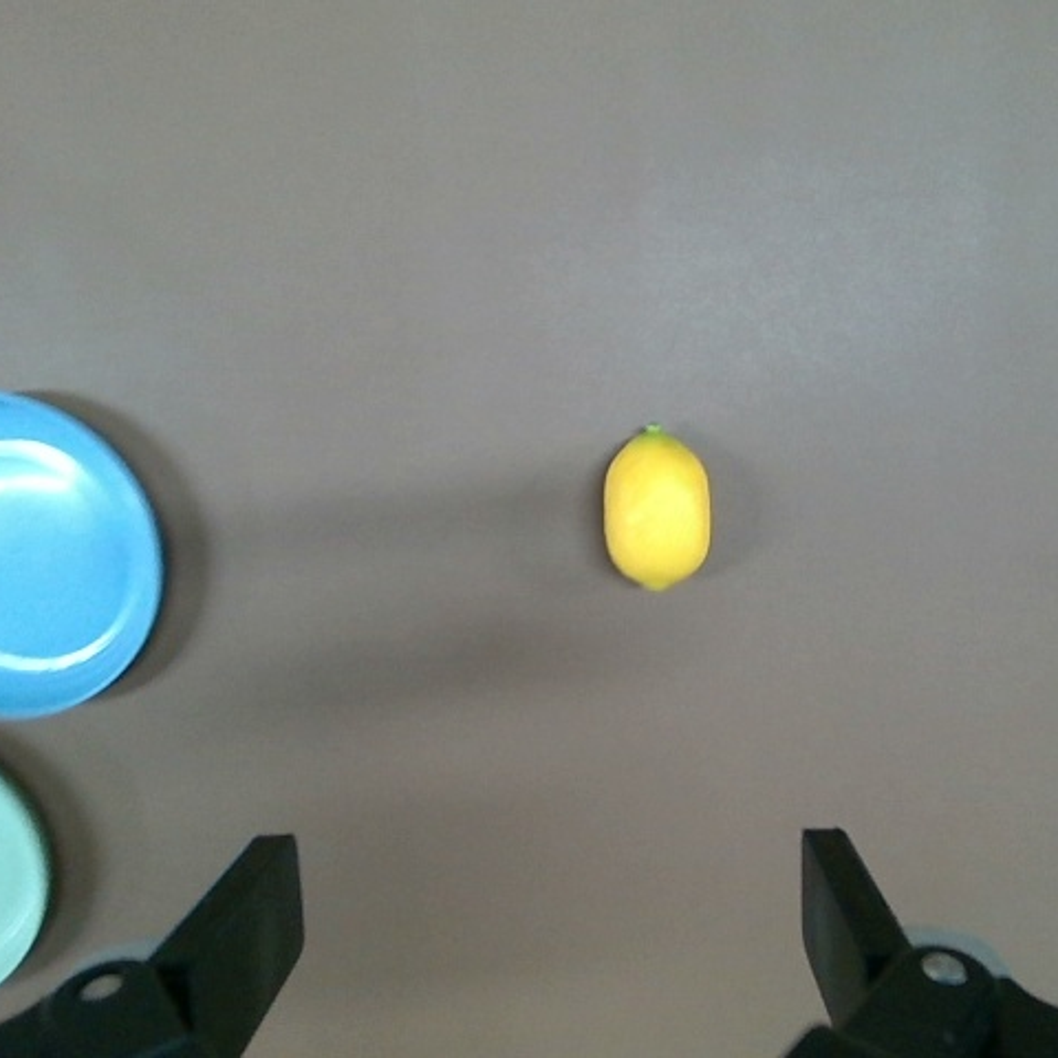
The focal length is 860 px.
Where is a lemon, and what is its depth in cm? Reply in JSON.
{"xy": [655, 483], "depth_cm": 45.4}
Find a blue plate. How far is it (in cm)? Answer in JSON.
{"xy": [27, 530], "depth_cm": 51.2}
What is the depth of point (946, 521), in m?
0.509
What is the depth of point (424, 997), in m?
0.571
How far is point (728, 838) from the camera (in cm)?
54.7
